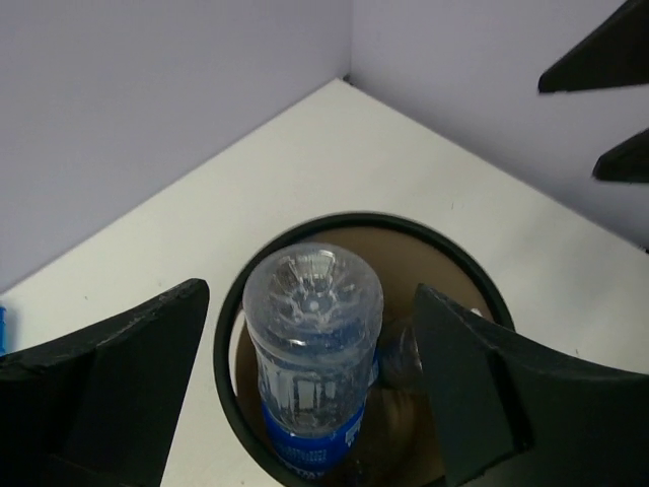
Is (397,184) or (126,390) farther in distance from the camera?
(397,184)

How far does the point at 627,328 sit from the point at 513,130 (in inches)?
13.63

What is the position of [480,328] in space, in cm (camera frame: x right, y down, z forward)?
(3.8, 2.0, 9.8)

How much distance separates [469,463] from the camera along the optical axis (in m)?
0.09

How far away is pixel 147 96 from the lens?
54.1 cm

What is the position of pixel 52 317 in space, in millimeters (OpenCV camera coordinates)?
(-366, 94, 529)

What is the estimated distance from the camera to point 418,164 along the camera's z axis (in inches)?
27.05

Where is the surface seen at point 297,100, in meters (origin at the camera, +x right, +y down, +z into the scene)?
(-0.052, -0.283, 0.769)

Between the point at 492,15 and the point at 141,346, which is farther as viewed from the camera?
the point at 492,15

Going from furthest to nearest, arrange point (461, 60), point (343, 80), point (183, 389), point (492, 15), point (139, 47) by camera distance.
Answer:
point (343, 80), point (461, 60), point (492, 15), point (139, 47), point (183, 389)

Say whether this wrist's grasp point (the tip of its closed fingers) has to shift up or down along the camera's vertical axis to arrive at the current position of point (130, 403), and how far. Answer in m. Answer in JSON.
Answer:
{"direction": "down", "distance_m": 0.021}

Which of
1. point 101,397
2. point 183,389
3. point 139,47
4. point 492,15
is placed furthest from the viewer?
point 492,15

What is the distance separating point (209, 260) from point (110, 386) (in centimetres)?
50.9

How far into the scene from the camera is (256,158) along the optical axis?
0.69 m

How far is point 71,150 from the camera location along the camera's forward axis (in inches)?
19.96

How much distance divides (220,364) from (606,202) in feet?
2.16

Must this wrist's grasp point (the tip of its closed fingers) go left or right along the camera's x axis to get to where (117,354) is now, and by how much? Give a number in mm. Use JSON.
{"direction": "left", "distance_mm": 40}

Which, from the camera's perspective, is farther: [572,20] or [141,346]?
[572,20]

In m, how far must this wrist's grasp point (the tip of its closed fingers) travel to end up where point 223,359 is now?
0.13

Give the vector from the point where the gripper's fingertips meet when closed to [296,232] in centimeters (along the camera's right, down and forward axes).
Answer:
(-1.5, -2.8, 15.3)

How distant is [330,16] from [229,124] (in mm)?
265

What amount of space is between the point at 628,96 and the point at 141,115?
66.1cm

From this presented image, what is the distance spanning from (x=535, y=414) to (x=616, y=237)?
68.5cm

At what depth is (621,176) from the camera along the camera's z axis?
0.18 meters

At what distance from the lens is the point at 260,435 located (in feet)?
0.79

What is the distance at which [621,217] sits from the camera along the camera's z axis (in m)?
0.63

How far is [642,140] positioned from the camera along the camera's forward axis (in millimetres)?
174
